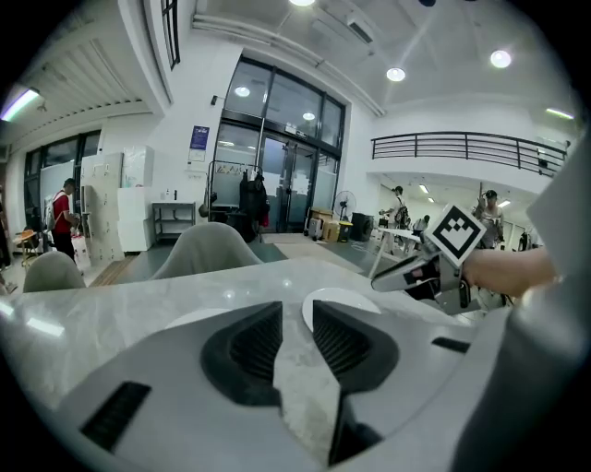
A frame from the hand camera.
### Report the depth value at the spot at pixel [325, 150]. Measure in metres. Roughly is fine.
3.73 metres.

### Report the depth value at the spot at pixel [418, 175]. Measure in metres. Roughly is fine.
3.29 metres.

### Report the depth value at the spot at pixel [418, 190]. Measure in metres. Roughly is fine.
4.52 metres.

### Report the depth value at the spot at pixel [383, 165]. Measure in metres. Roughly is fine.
3.99 metres.

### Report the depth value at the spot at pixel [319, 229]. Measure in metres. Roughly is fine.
3.40 metres.

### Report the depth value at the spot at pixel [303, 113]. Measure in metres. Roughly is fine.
3.12 metres.

